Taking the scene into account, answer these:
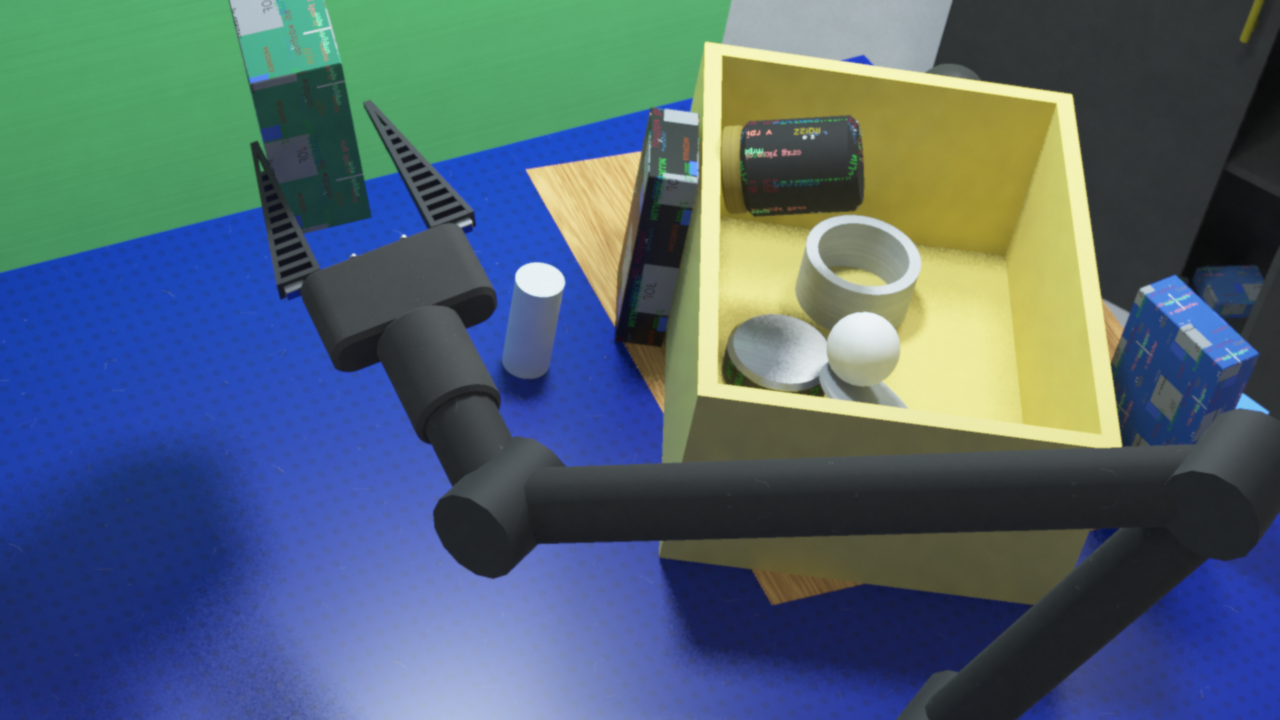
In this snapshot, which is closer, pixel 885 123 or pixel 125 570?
pixel 125 570

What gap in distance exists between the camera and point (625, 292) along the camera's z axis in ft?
6.695

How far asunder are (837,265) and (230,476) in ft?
1.829

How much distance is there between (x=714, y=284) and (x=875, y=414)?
0.159 metres

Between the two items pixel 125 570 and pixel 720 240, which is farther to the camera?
pixel 720 240

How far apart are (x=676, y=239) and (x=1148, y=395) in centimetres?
37.7

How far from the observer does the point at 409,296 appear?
5.336 ft

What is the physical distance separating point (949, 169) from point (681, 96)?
554 millimetres

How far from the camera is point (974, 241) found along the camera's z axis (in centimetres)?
221.3

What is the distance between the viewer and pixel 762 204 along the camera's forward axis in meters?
1.993

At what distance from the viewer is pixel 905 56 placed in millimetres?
3967

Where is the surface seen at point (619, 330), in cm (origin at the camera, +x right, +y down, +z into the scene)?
(-1.6, -2.3, 206.9)

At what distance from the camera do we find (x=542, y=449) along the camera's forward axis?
1554 mm

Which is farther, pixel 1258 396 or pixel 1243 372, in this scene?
pixel 1258 396

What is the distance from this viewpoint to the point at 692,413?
1825mm

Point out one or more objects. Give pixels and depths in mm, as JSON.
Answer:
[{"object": "ball", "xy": [863, 349], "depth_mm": 1990}]

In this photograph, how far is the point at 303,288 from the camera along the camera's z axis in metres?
1.642

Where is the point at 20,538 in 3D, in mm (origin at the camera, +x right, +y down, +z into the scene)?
(-435, 125, 1843)
